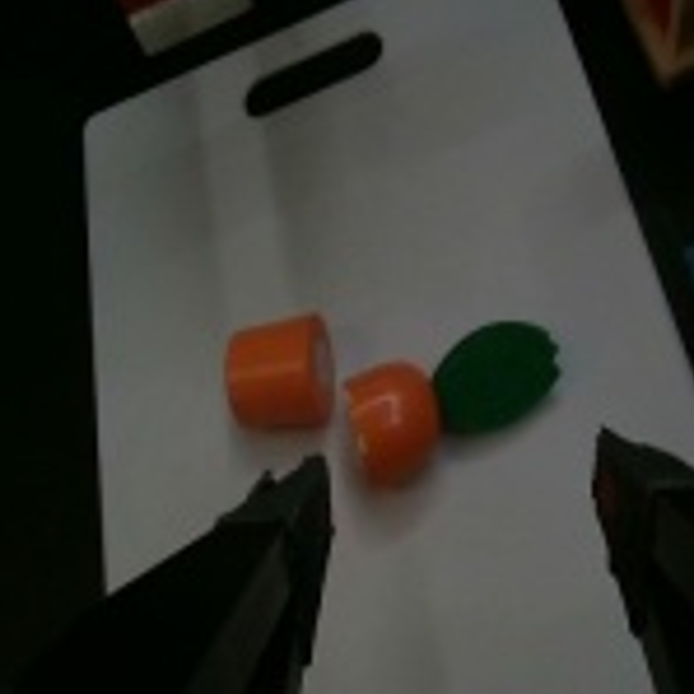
| farther target (the spot at pixel column 333, row 100, the carrot at pixel column 379, row 393) | The spot at pixel column 333, row 100. |
| farther target (the spot at pixel column 295, row 165, the spot at pixel column 230, row 547) | The spot at pixel column 295, row 165. |
| farther target (the spot at pixel column 663, row 34, the spot at pixel column 430, row 612) | The spot at pixel column 663, row 34. |
| farther target (the spot at pixel column 626, row 360, the spot at pixel column 67, row 160) | The spot at pixel column 67, row 160. |
| dist the carrot at pixel column 379, row 393 to the spot at pixel column 67, row 160 | 25.4 centimeters. |
| the spot at pixel column 295, row 165 → the spot at pixel column 230, row 547 length | 31.7 centimeters. |
| Distance (the spot at pixel column 430, row 612, the spot at pixel column 626, row 360) | 12.0 centimeters. |
